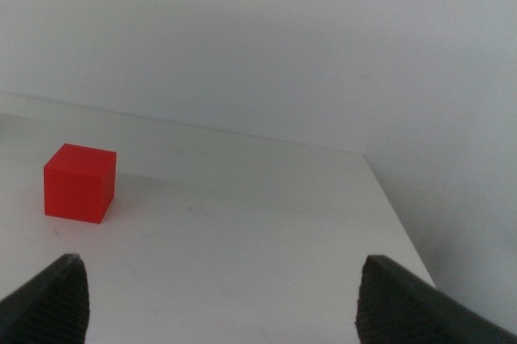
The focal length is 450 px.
Should you shift left or right to be lined up with the red cube? Reply in plain English. -> Easy: left.
Please report the distance between the lens and the red cube. Reply in plain English. -> Estimated at 39.4 cm.
